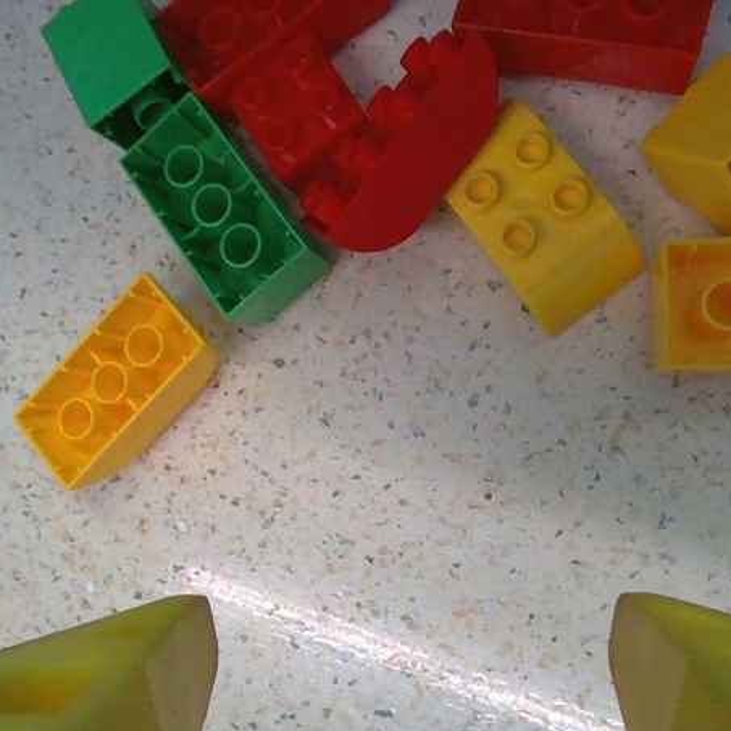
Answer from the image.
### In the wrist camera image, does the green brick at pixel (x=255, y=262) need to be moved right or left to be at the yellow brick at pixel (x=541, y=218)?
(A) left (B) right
(B) right

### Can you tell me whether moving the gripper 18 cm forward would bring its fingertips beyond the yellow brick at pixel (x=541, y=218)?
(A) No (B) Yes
(B) Yes

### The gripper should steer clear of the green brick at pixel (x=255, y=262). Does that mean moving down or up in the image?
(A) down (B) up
(A) down

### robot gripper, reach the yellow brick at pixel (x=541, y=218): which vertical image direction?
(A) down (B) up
(B) up

